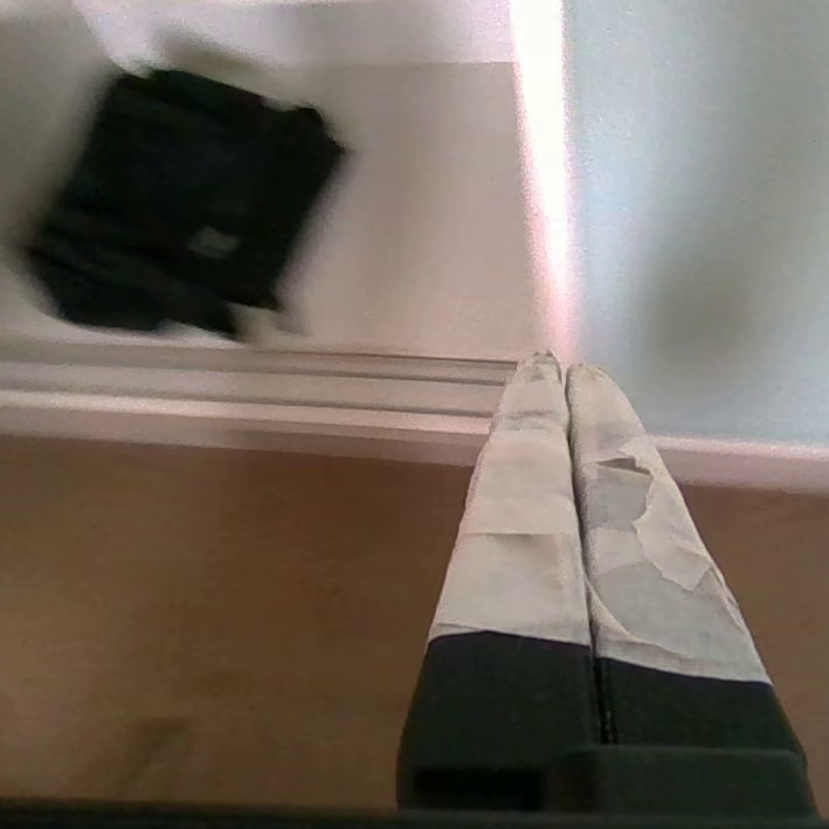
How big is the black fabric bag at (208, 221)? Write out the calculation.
True size: about 28.9 cm
Edges: (73, 166), (290, 255)
Size in pixels = sqrt((290 - 73)^2 + (255 - 166)^2) = 235 px
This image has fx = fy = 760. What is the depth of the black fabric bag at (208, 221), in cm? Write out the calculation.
Distance = focal length * true size / size in pixels = 760 * 28.9 / 235 = 93.5 cm
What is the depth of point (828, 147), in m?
0.45
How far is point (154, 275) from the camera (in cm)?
90.1
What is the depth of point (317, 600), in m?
0.85
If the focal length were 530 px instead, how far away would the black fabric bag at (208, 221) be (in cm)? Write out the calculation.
Distance = focal length * true size / size in pixels = 530 * 28.9 / 235 = 65.2 cm
